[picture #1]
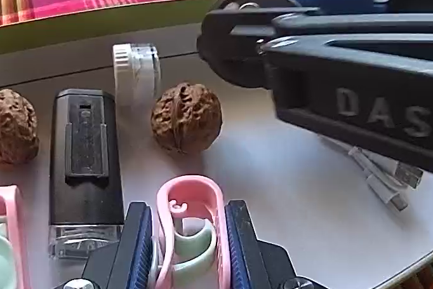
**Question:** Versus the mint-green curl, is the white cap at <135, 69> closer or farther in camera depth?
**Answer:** farther

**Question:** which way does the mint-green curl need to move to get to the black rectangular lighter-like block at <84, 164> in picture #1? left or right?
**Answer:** left

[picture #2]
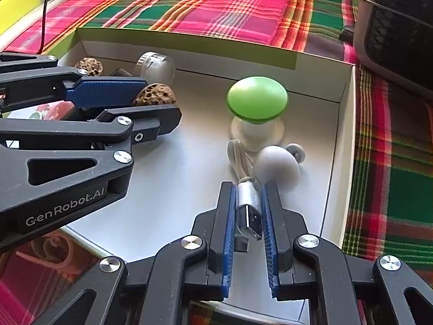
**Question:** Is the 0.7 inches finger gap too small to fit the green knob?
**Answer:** Yes.

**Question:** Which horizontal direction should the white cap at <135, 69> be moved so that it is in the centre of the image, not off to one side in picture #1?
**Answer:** right

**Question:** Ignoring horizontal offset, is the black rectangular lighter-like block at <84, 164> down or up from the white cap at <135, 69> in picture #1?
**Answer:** down

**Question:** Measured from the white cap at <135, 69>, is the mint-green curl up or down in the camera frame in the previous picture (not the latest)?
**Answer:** down

